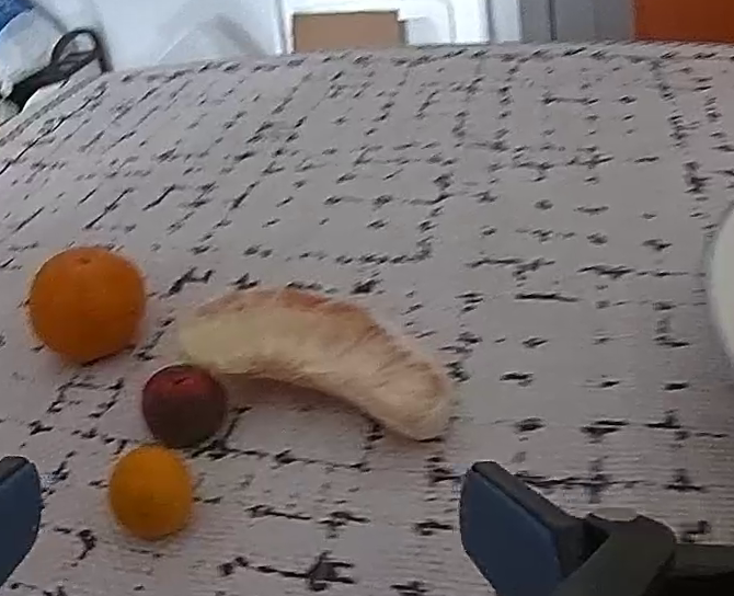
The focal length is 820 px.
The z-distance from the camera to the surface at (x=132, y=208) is 36.8 cm.
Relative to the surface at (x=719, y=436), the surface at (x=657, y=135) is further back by 16.2 cm.
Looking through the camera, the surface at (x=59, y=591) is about 19.2 cm away.
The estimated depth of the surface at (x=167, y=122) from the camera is 47.3 cm.
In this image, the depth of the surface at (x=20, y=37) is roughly 172.7 cm.
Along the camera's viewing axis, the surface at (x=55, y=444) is 24.2 cm out.
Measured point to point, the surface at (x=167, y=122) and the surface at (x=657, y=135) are 28.1 cm apart.
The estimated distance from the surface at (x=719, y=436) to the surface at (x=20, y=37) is 187.8 cm.
